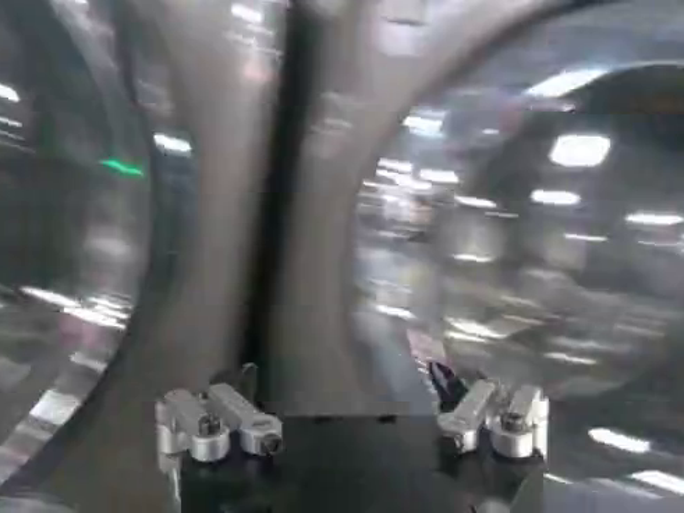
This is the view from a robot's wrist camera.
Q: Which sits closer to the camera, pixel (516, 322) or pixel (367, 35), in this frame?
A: pixel (367, 35)
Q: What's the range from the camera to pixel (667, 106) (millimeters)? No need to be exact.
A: 481
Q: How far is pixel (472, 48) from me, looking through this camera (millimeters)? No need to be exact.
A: 466
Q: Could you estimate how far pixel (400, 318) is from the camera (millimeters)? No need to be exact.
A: 555
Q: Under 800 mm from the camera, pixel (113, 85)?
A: yes
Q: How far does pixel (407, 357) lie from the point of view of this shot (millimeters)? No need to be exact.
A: 555
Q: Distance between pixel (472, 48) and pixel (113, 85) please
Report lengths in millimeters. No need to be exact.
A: 380
